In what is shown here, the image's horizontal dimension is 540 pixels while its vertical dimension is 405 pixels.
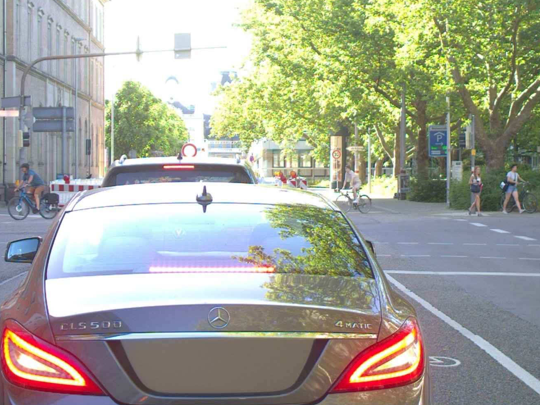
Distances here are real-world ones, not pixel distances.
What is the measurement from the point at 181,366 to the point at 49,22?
196 feet

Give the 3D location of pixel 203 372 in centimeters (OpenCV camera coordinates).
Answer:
(-24, 61, 513)

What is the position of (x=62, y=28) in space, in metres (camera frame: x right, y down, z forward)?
(-10.22, -8.50, 68.84)

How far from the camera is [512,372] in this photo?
10.7m

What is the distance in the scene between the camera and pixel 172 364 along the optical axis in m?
5.09

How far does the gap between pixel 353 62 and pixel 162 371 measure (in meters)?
62.6

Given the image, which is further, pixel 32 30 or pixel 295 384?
pixel 32 30

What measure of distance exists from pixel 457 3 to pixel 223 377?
51.1 metres

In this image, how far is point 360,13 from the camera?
66.1 meters

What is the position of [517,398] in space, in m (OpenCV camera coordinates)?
(1.66, 1.30, 9.47)

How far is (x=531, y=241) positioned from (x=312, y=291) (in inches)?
991

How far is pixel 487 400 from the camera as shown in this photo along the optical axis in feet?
30.8

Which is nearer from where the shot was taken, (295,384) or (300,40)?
(295,384)

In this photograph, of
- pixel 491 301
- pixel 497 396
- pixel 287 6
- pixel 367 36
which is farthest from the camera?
pixel 287 6

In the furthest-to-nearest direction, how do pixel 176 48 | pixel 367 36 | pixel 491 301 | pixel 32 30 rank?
pixel 367 36
pixel 32 30
pixel 176 48
pixel 491 301

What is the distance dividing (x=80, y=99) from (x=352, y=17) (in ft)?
57.0

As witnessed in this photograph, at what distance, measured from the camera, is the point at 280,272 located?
553 cm

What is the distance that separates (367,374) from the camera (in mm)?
5220

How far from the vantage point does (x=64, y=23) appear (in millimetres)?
68833

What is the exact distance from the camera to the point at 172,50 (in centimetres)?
4775

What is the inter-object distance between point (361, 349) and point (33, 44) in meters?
55.5

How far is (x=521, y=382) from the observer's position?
1012cm

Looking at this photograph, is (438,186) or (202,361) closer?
(202,361)
